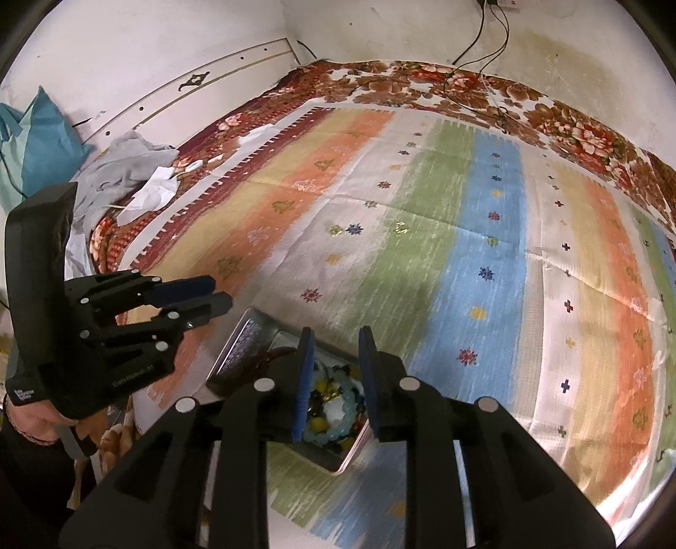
Depth order question: does pixel 402,339 come after pixel 456,387 going away from the camera? -> yes
How much farther away does pixel 362,117 sit than pixel 154,345? Use a full sentence. -> The depth gap between pixel 154,345 and the farther pixel 362,117 is 20 inches.
what is distance of pixel 298,464 to the camera
Use a full sentence. -> The camera sees pixel 298,464 at a depth of 7 inches.
